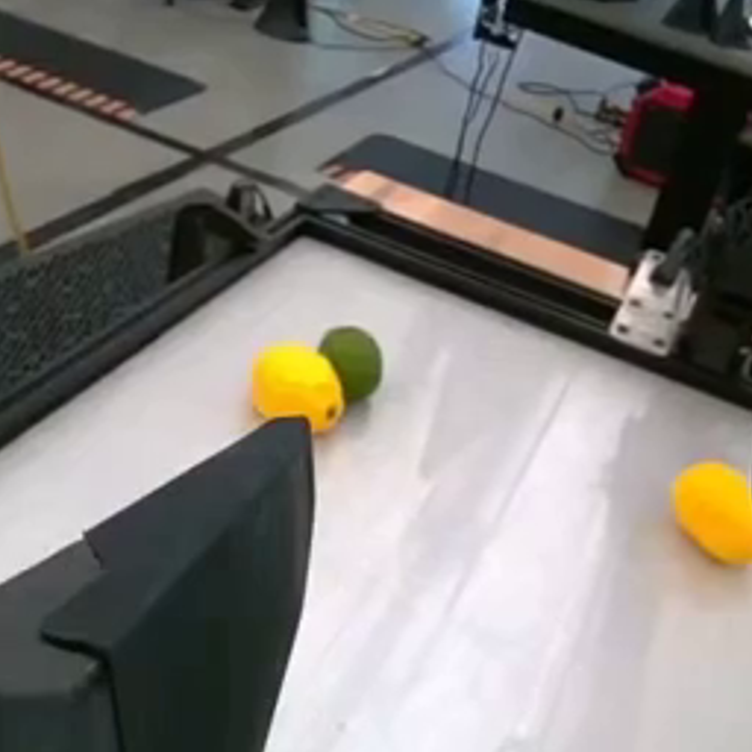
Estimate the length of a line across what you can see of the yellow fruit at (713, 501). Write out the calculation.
True span ≈ 6.2 cm
Endpoints: (703, 462), (730, 561)
Apparent span = √((730 - 703)² + (561 - 462)²) = 103 px
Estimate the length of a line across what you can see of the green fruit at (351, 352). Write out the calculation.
True span ≈ 4.9 cm
Endpoints: (338, 327), (372, 392)
Apparent span = √((372 - 338)² + (392 - 327)²) = 73 px
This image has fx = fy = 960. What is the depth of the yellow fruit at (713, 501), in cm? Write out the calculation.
Depth = focal length · true span / apparent span = 960 · 6.2 / 103 = 57.8 cm
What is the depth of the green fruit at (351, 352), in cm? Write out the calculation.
Depth = focal length · true span / apparent span = 960 · 4.9 / 73 = 64.4 cm
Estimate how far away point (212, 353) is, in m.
0.655
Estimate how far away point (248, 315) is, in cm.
70.7
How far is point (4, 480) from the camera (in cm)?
51.5
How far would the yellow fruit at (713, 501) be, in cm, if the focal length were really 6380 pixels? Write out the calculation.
Depth = focal length · true span / apparent span = 6380 · 6.2 / 103 = 384.0 cm
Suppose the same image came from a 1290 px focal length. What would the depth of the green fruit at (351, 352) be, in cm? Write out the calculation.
Depth = focal length · true span / apparent span = 1290 · 4.9 / 73 = 86.6 cm
